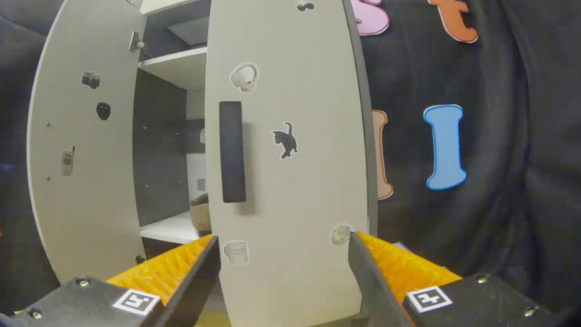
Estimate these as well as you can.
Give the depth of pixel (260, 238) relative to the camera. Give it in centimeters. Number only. 36.6
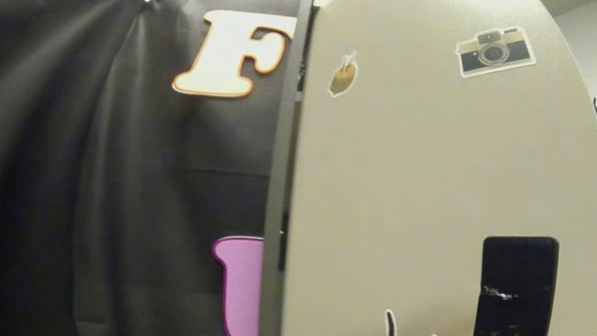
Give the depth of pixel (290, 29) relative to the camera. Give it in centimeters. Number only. 76.9
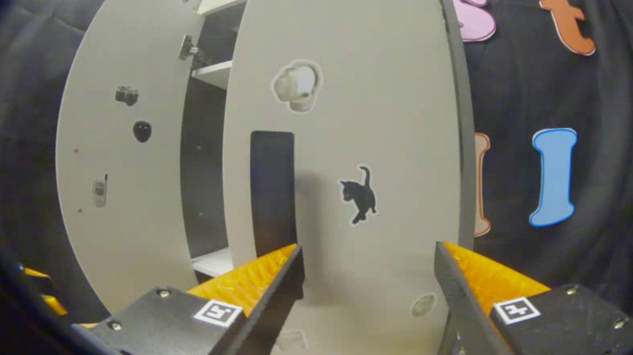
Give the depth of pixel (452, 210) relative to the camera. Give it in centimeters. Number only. 27.4
